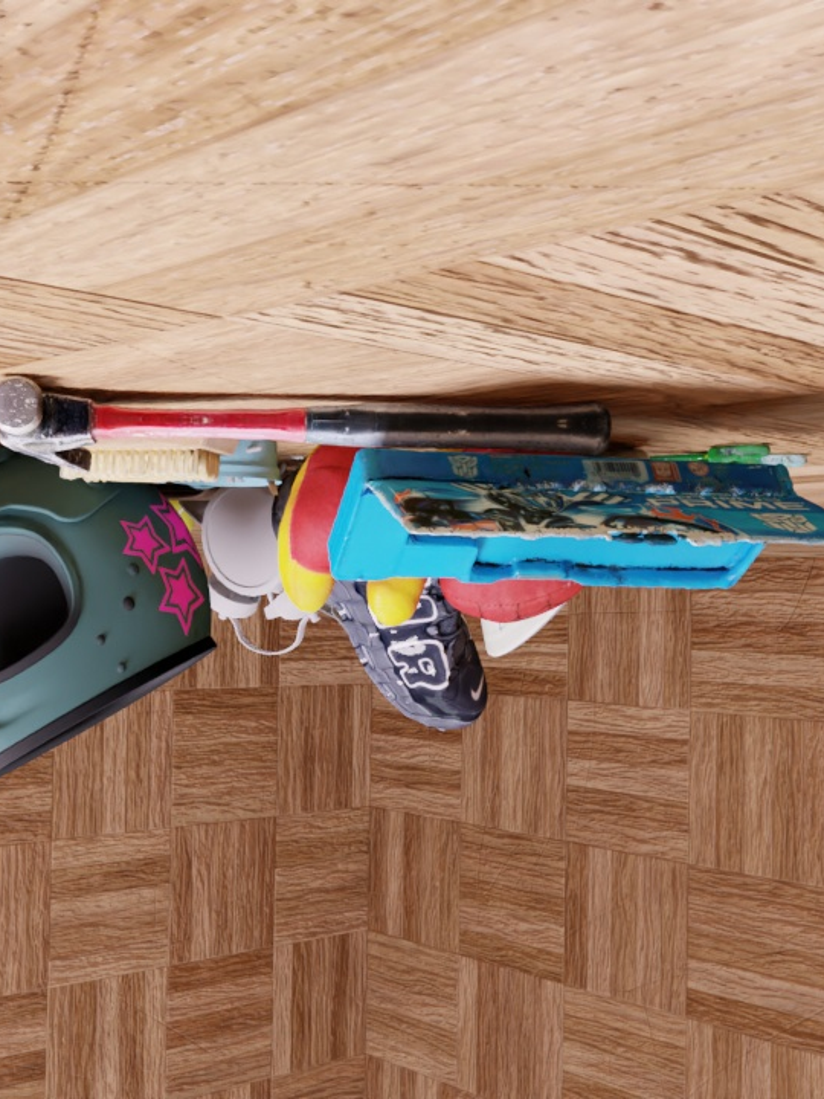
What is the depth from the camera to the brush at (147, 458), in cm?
87.5
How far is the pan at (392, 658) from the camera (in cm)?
129.8
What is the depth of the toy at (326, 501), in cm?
88.8
